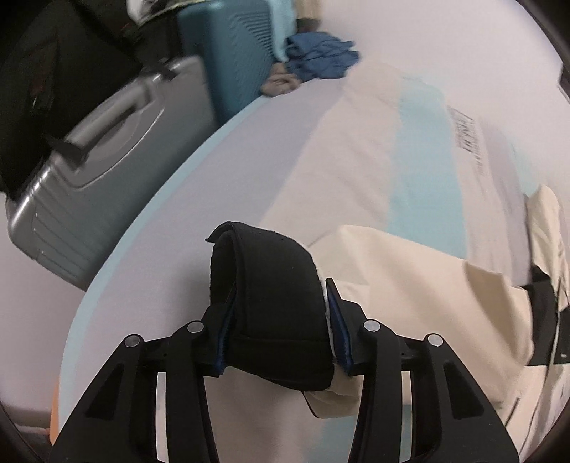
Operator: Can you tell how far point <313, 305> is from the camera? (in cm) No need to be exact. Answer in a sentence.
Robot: The distance from the camera to point <313, 305> is 9 cm.
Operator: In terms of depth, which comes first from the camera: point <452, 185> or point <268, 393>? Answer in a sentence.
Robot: Looking at point <452, 185> and point <268, 393>, the camera sits closer to point <268, 393>.
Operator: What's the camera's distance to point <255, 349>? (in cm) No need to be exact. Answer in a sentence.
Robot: The z-distance from the camera to point <255, 349> is 8 cm.
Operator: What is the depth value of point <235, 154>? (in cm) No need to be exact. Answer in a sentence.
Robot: The distance between the lens and point <235, 154> is 36 cm.
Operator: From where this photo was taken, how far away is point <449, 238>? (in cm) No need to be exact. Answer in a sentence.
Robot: In this image, the depth of point <449, 238> is roughly 27 cm.
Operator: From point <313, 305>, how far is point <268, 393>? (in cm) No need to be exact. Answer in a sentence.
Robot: The vector from point <313, 305> to point <268, 393> has a length of 14 cm.
